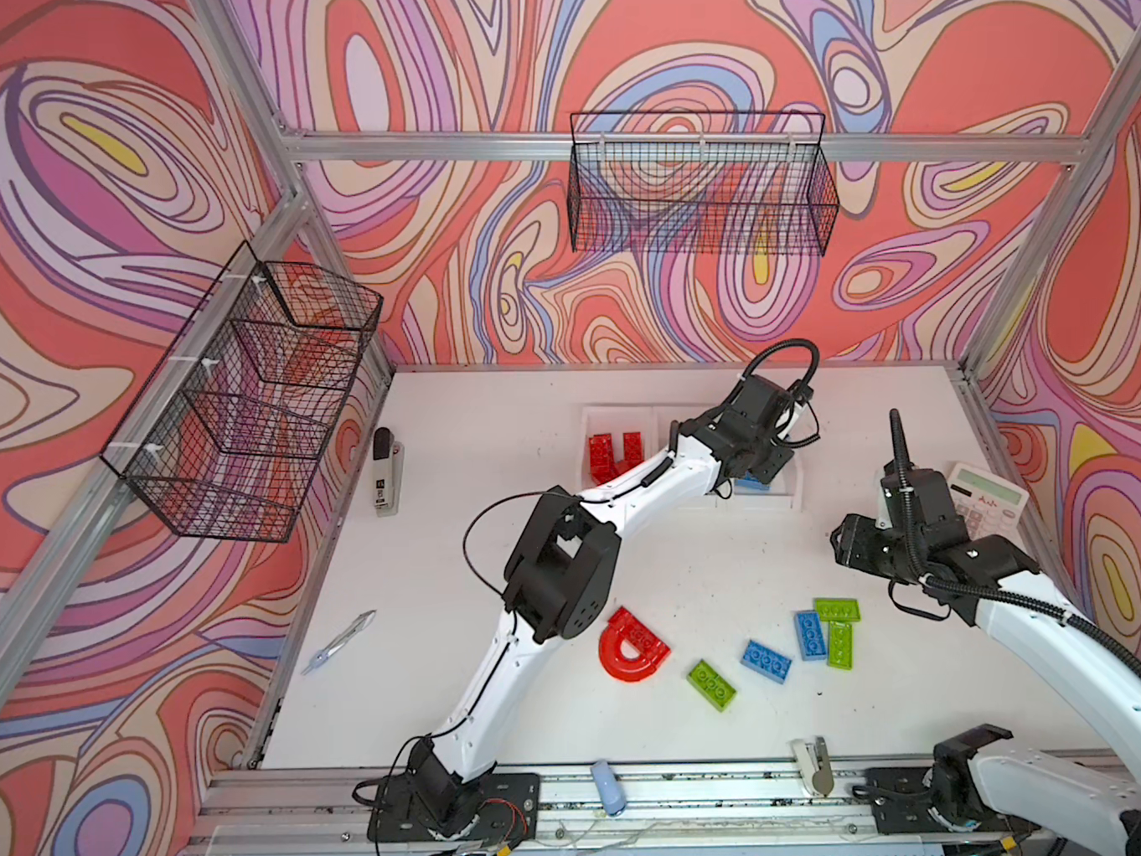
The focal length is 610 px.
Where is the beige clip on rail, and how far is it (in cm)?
(816, 774), 75.3 cm
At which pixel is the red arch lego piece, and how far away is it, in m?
(628, 652), 0.865 m
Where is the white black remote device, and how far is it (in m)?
(388, 454), 1.042 m
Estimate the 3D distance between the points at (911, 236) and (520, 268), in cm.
69.4
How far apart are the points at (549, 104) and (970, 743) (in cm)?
99.1
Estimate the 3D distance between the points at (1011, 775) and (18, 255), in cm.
103.5
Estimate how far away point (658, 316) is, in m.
1.203
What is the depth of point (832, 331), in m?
1.228
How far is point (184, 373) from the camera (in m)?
0.700
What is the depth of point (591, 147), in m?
0.906
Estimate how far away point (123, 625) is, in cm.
65.3
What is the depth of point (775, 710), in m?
0.823
